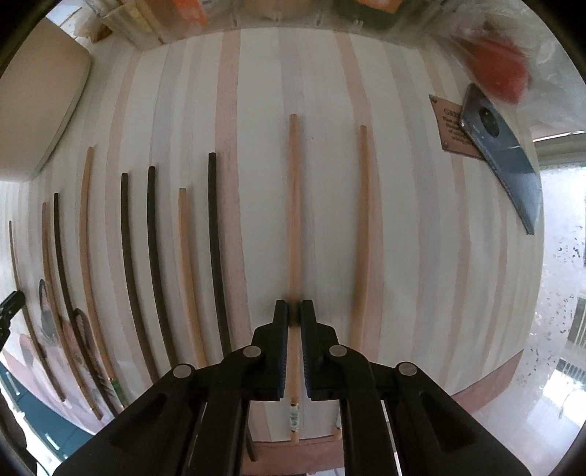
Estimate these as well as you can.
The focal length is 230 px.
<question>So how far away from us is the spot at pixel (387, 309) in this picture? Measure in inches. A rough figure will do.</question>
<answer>5 in</answer>
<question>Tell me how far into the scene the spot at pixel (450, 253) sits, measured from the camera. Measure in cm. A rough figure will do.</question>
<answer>13 cm</answer>
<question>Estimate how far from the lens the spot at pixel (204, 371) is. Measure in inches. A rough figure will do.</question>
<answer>3 in</answer>
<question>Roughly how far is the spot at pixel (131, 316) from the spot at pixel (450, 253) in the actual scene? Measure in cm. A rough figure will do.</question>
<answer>22 cm</answer>
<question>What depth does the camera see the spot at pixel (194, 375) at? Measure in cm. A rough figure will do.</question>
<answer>6 cm</answer>
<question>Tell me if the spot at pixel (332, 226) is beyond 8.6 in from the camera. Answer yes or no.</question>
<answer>no</answer>
